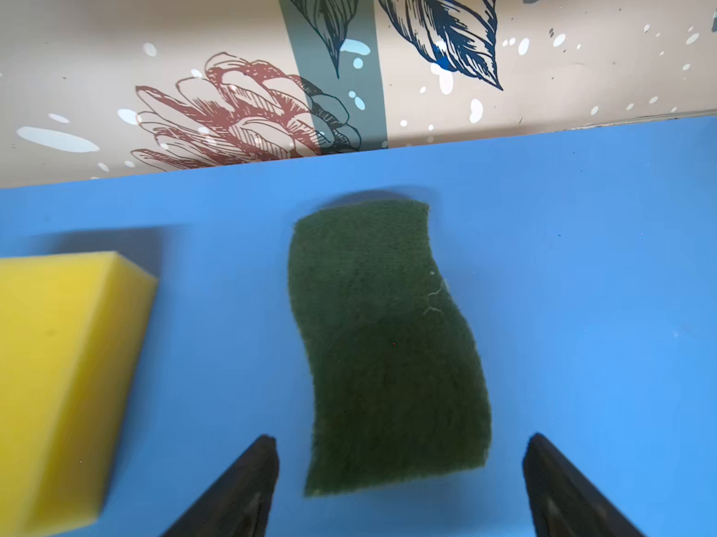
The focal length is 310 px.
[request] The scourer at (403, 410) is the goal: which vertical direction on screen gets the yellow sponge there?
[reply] down
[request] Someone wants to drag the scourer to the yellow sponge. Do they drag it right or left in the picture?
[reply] left
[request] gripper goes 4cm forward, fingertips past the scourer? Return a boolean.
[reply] true
